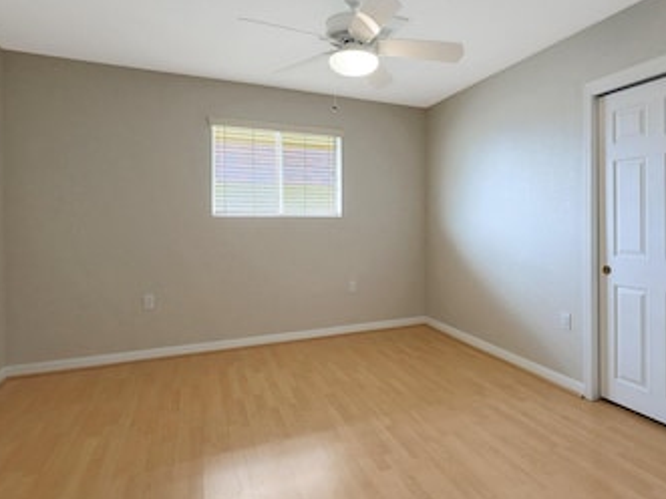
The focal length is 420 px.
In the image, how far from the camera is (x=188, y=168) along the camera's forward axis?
4.05 meters

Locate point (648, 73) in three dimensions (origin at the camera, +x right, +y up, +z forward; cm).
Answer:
(185, 103, 205)

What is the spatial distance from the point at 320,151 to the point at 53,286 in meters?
2.53

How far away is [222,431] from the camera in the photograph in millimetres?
2655

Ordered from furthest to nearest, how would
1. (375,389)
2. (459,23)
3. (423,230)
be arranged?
(423,230), (375,389), (459,23)

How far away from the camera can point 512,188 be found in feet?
10.8

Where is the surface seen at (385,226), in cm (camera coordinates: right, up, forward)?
(67, 28, 460)

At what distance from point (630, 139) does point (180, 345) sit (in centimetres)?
397

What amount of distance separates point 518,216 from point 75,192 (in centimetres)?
365

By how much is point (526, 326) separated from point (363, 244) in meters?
1.95

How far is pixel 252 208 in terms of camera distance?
13.9 ft

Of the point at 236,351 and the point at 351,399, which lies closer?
the point at 351,399

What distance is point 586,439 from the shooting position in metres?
2.14

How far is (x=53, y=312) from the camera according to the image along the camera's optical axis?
3.89m

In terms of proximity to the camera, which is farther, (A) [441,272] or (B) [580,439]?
(A) [441,272]

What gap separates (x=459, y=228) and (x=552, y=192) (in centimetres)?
129

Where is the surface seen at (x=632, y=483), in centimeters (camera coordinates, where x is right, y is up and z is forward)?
(141, -108, 174)

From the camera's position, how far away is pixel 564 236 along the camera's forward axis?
2764 mm

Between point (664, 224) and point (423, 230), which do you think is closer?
point (664, 224)

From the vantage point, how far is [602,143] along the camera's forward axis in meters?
2.43

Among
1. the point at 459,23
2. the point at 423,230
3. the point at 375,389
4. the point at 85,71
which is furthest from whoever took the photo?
the point at 423,230

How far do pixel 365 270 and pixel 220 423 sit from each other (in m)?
2.26

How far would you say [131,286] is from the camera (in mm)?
4024
